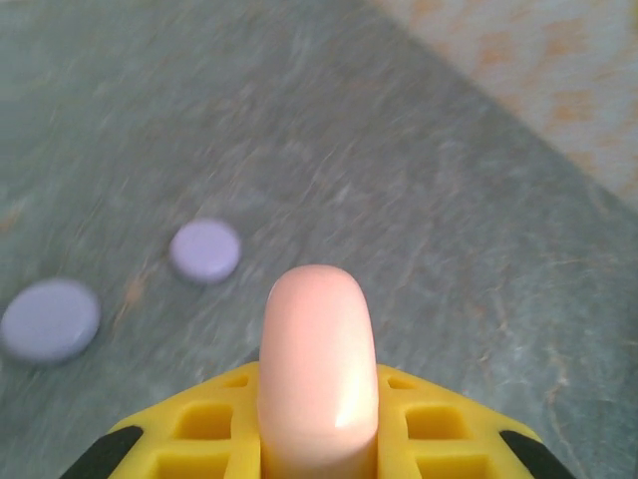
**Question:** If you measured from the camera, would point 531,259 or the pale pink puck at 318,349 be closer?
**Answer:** The pale pink puck at 318,349.

